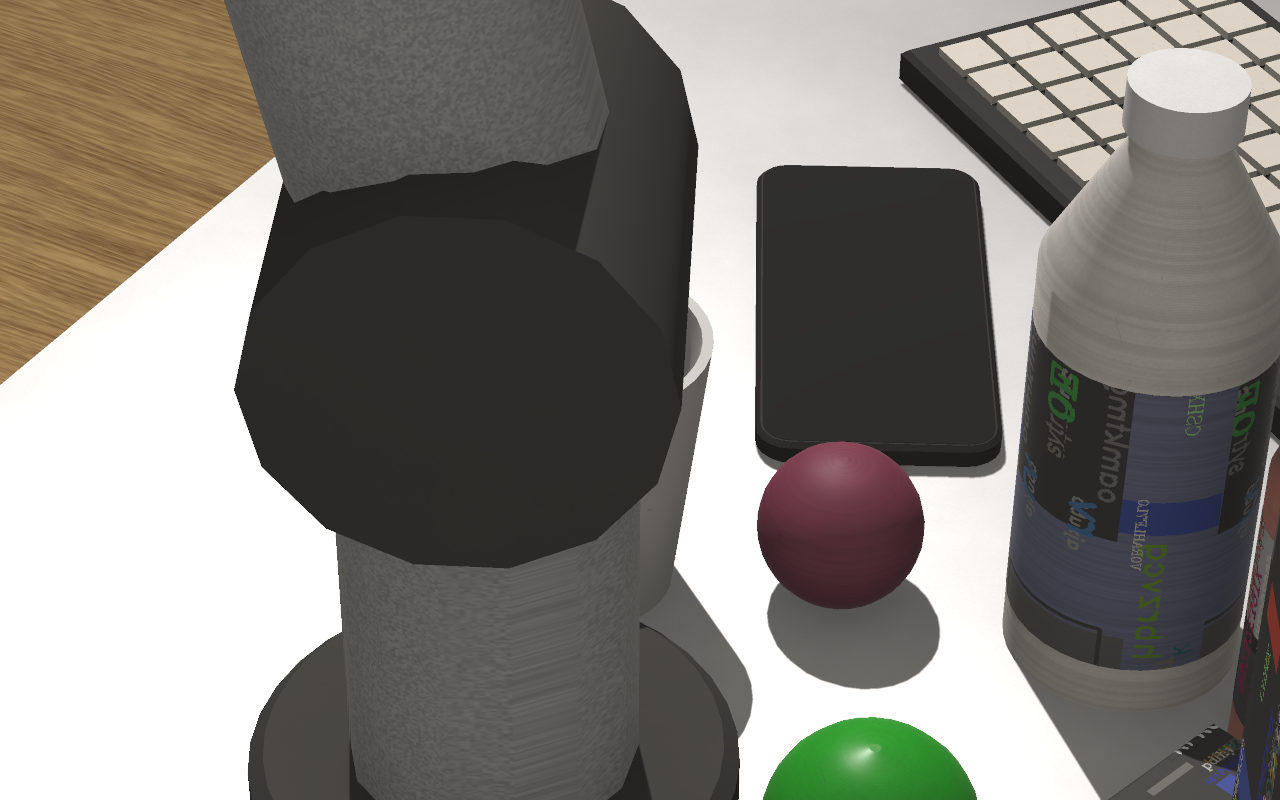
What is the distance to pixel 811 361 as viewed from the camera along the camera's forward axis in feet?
3.185

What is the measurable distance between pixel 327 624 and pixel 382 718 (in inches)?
5.11

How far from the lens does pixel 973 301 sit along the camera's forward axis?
99.6cm

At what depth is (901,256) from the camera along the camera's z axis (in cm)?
101.5

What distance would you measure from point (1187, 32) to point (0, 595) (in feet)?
1.517

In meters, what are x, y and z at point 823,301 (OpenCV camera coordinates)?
(0.057, -0.031, 0.996)

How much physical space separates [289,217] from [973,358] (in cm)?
34.4

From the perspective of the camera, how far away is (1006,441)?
0.953 metres

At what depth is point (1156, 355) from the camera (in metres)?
0.788

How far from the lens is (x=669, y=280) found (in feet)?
2.223

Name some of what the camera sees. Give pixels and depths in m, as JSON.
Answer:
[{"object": "ball", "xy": [840, 525], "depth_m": 0.862}, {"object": "phone", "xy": [874, 315], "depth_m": 0.990}]

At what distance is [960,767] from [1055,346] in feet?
0.359

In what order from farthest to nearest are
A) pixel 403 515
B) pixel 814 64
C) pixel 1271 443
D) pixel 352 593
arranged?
pixel 814 64 → pixel 1271 443 → pixel 352 593 → pixel 403 515

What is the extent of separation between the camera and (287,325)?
0.662 m

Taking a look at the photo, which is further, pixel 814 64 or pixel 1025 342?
pixel 814 64

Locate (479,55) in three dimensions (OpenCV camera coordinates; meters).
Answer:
(-0.032, -0.069, 0.645)

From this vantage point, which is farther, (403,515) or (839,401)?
(839,401)

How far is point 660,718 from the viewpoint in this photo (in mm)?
806
